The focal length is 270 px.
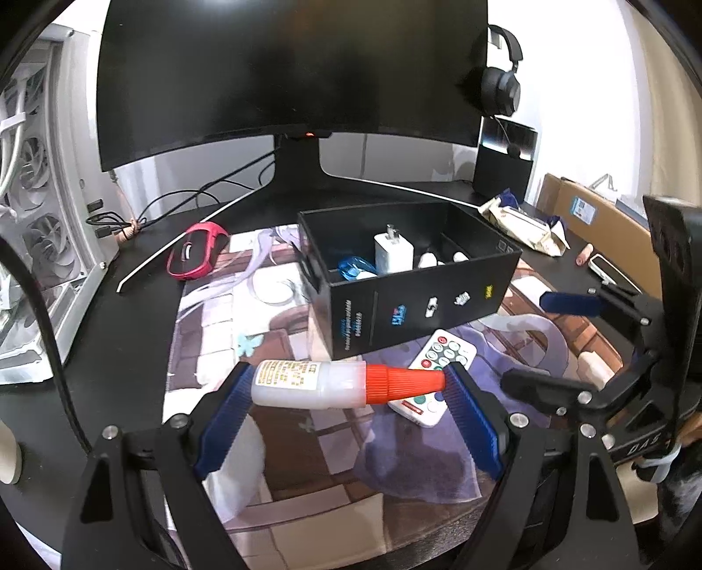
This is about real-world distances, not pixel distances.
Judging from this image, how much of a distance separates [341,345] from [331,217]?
0.125 metres

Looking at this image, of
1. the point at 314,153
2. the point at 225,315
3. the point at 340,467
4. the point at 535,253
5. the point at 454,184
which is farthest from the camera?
the point at 454,184

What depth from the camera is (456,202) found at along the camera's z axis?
45.9cm

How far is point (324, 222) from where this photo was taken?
25.1cm

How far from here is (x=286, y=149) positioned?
1.425 ft

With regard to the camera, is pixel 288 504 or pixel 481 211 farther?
pixel 481 211

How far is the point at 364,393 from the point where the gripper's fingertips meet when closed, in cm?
2.8

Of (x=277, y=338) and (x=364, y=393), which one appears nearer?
(x=364, y=393)

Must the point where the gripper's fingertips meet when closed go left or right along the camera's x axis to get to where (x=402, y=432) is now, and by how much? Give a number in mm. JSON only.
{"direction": "right", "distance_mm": 34}

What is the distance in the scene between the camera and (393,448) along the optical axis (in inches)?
5.74

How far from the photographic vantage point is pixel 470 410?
0.264 ft

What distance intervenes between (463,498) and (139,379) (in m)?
0.256

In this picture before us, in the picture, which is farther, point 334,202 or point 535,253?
point 334,202

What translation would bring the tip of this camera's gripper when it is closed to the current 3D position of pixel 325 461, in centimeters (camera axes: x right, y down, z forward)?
(-1.4, 6.7, 0.8)

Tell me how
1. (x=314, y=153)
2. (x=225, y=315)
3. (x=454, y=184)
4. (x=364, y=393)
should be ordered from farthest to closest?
(x=454, y=184), (x=314, y=153), (x=225, y=315), (x=364, y=393)

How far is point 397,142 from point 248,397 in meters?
0.605

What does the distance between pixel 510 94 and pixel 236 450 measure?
55.4cm

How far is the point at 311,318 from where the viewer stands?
0.234 meters

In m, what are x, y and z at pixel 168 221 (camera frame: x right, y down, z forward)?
(-0.345, -0.133, 0.417)

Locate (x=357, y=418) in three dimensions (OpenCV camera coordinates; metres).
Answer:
(0.005, 0.083, 0.163)

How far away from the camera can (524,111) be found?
0.467m

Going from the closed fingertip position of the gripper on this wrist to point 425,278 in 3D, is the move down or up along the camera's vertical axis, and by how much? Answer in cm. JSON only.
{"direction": "up", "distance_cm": 4.4}

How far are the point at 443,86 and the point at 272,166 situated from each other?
34.5 centimetres

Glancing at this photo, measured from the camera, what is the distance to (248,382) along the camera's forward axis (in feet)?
0.333

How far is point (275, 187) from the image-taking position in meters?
0.473

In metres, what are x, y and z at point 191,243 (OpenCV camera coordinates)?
(-0.184, -0.057, 0.272)

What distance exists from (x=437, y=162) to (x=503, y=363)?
59.9 centimetres
